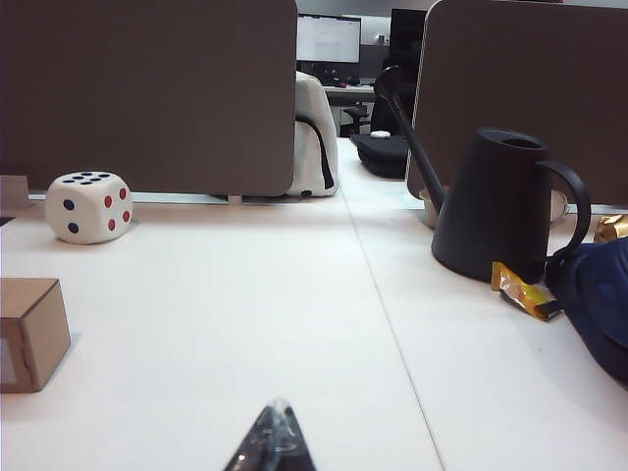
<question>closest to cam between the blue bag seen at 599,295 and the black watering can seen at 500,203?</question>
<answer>The blue bag is nearer the lens.</answer>
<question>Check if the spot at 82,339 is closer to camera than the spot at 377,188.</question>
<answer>Yes</answer>
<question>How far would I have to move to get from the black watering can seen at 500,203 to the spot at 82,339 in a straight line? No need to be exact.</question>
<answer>About 18 inches apart.</answer>
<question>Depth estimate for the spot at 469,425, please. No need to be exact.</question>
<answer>13 inches or so.</answer>
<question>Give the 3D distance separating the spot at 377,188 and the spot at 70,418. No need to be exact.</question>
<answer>Around 27 inches.</answer>
